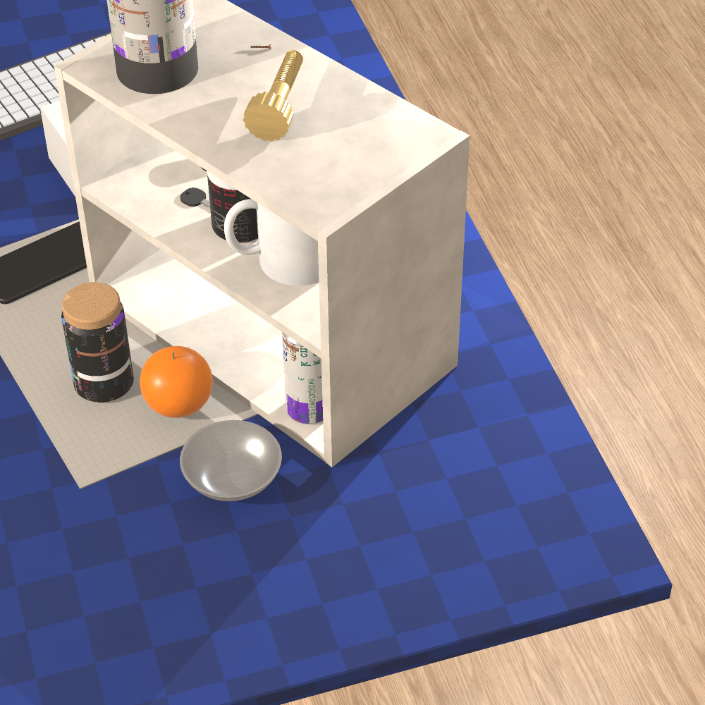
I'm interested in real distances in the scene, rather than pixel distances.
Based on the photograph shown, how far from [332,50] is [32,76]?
425 millimetres

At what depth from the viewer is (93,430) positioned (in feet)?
6.325

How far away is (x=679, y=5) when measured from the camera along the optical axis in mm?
3671

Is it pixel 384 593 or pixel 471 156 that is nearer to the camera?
pixel 384 593

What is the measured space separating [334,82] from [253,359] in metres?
0.356

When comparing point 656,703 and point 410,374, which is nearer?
point 410,374

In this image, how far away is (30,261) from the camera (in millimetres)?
2112

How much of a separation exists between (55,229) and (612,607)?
2.850 feet

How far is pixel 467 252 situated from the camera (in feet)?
6.998

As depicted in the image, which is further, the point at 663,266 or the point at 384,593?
the point at 663,266

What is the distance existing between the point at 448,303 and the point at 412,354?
2.76 inches

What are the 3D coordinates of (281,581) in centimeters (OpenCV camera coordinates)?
(-7.4, 24.0, 178.1)

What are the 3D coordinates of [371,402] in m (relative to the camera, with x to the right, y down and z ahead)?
(0.021, 0.055, 1.879)

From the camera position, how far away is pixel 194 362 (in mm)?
1903

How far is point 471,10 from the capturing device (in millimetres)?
3664

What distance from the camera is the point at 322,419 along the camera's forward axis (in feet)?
6.272

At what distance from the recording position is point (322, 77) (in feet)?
5.972
